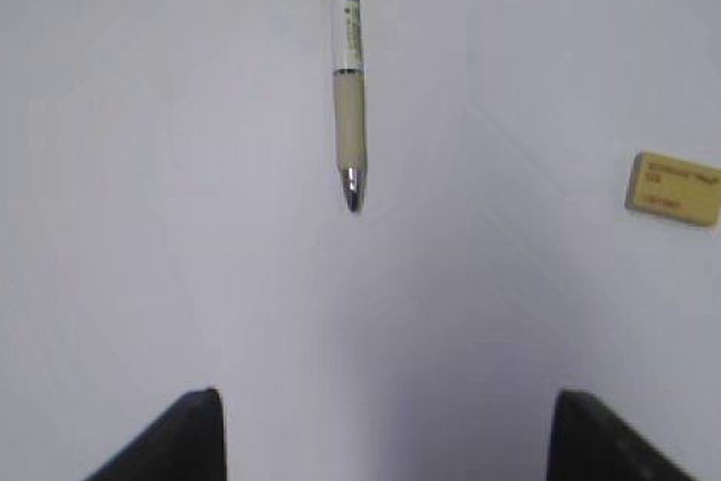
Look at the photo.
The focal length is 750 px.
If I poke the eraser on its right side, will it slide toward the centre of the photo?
yes
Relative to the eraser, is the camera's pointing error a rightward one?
no
